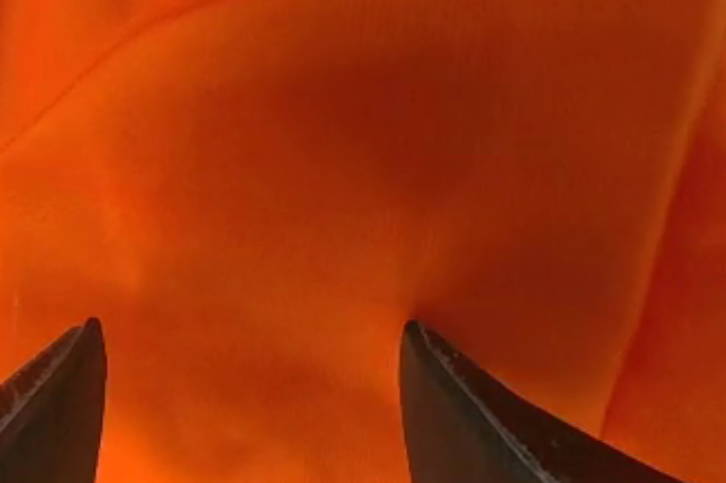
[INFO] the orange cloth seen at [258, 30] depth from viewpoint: 5.2 inches
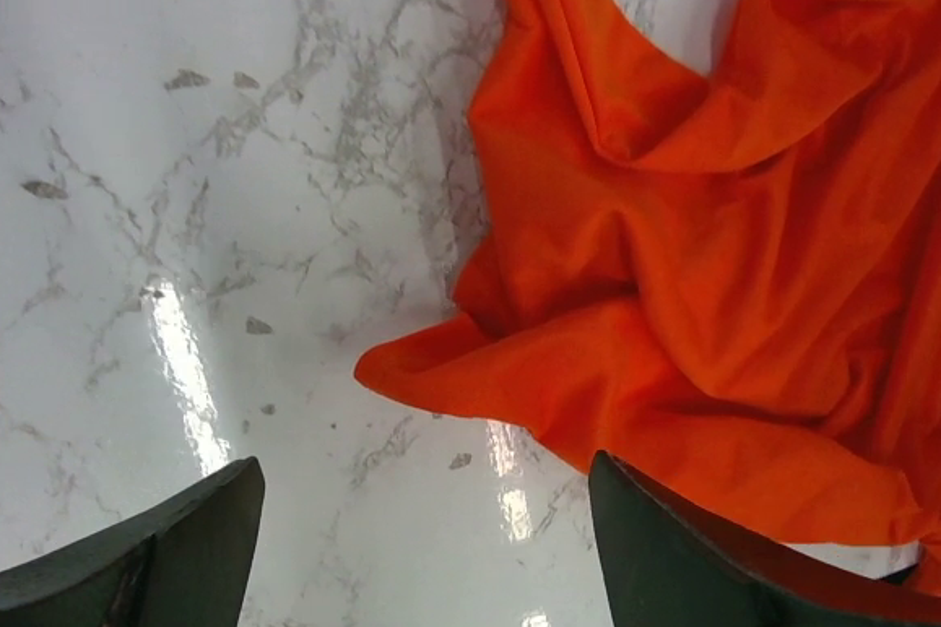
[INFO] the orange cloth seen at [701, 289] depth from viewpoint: 10.2 inches
